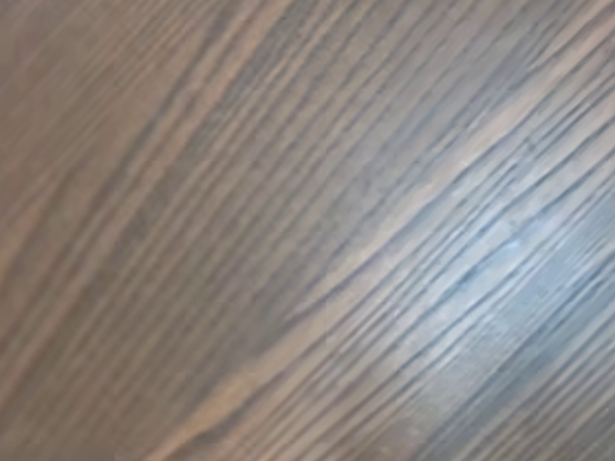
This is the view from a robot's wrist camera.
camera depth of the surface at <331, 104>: 11.8in
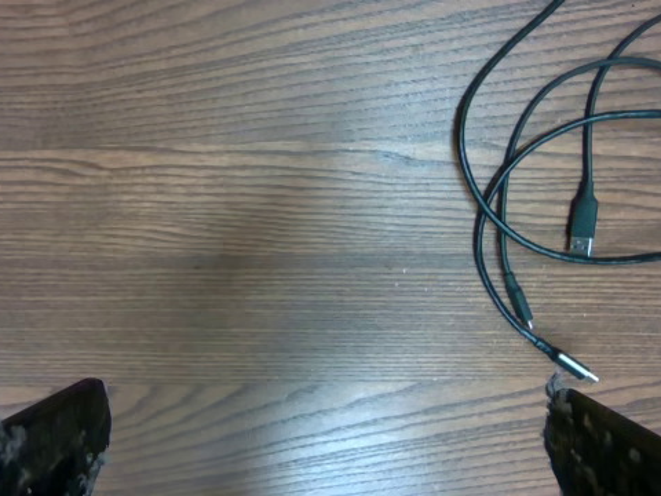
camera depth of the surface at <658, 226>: 11.6in
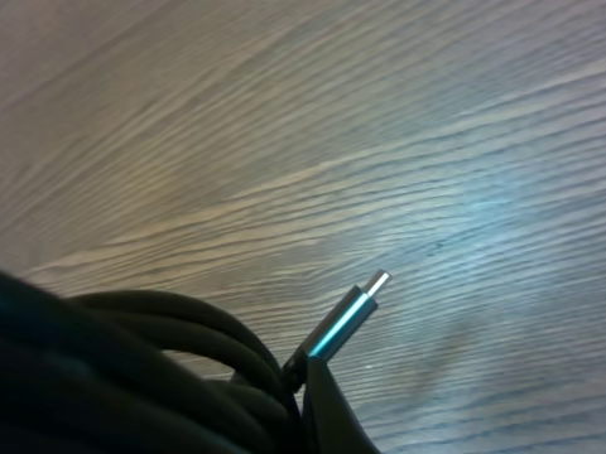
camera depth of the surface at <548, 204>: 9.1in
